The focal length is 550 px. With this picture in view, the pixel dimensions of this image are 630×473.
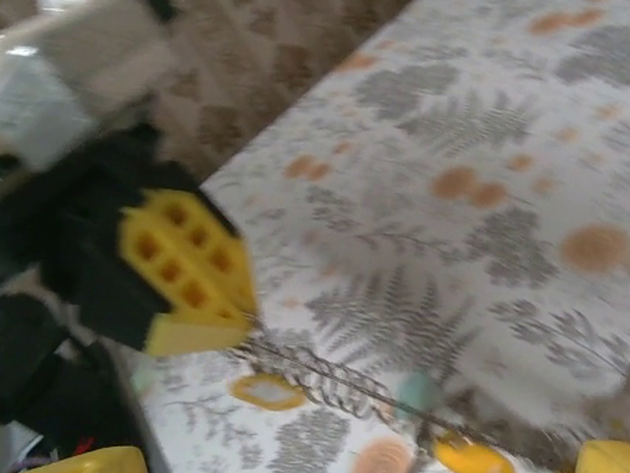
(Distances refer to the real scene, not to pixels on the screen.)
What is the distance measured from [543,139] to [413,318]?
191mm

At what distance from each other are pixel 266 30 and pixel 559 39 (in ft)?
1.358

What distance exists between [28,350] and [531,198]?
1.298ft

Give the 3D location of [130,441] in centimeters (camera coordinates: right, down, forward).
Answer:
(-14.8, 16.6, 44.3)

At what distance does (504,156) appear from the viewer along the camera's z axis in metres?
0.453

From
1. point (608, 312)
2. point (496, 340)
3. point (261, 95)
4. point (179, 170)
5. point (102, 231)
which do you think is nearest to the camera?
point (102, 231)

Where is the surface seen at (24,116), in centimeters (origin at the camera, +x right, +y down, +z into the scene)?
(-8.1, -3.3, 15.9)

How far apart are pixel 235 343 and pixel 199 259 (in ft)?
0.120

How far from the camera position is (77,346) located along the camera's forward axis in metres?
0.529

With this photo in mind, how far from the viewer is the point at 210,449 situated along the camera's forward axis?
39.8 centimetres

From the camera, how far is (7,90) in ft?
0.505

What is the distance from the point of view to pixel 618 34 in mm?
488

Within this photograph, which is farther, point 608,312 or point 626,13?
point 626,13

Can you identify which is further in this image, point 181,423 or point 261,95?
point 261,95

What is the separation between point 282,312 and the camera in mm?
464

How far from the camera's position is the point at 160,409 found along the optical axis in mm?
460

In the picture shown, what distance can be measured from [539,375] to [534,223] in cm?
12.5

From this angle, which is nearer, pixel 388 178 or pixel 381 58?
pixel 388 178

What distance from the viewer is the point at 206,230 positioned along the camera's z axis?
215 mm

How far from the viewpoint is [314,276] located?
1.560 ft

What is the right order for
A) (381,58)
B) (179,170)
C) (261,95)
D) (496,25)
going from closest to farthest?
(179,170)
(496,25)
(381,58)
(261,95)

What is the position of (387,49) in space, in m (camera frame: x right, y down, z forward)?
(0.096, -0.247, 0.730)

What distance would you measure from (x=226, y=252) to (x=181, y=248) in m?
0.020
